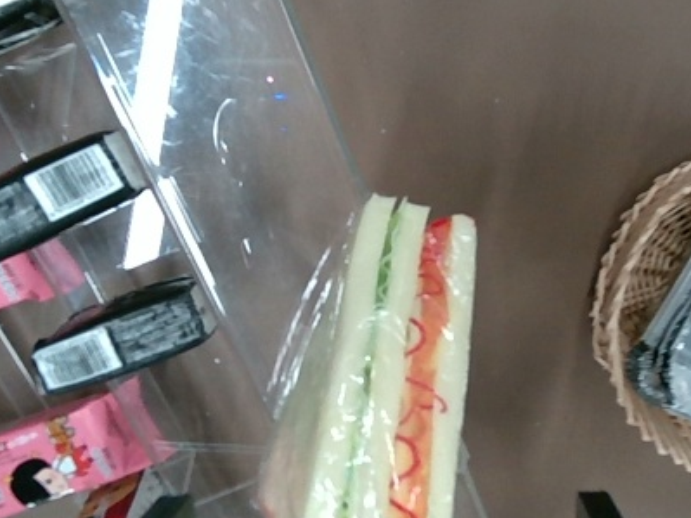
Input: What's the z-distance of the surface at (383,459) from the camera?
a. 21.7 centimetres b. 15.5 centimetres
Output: a. 21.7 centimetres
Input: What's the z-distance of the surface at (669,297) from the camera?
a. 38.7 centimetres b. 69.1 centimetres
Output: a. 38.7 centimetres
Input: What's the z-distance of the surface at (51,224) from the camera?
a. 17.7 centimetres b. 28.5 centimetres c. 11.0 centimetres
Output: b. 28.5 centimetres
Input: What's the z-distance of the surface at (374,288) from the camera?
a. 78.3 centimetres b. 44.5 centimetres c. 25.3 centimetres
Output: c. 25.3 centimetres
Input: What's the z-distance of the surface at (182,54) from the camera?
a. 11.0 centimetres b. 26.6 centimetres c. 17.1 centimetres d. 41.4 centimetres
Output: b. 26.6 centimetres
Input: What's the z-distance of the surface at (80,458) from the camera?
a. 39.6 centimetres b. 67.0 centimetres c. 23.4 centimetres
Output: a. 39.6 centimetres
